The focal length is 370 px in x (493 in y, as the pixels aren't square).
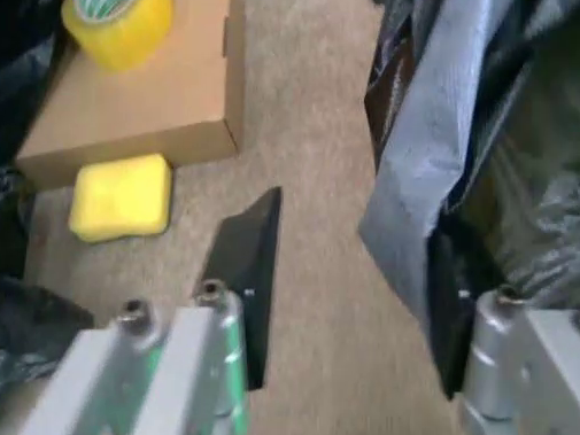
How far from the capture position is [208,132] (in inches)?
17.39

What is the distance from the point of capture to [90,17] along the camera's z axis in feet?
1.537

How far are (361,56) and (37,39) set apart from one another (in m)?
0.406

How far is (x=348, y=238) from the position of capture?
1.319 feet

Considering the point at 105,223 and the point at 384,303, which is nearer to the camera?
the point at 384,303

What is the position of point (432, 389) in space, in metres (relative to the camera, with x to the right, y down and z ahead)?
(0.133, 0.119, 0.337)

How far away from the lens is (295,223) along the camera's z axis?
0.421m

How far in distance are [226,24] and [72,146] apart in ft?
0.710

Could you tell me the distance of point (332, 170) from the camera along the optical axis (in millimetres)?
434

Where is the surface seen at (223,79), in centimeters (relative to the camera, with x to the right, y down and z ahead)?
(-7.8, -12.3, 44.6)

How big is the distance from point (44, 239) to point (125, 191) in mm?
127

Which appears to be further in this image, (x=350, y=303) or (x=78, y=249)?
(x=78, y=249)

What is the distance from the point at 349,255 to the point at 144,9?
328mm

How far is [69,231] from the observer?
18.88 inches

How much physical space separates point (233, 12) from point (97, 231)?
0.889ft

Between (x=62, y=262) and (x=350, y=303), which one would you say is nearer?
(x=350, y=303)

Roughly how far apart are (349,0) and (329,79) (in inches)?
4.26

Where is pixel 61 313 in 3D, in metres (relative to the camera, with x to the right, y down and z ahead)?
(-0.218, 0.069, 0.367)

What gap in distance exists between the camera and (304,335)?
37.7 centimetres

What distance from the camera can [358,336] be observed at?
1.201 feet

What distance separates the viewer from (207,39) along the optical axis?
470 mm
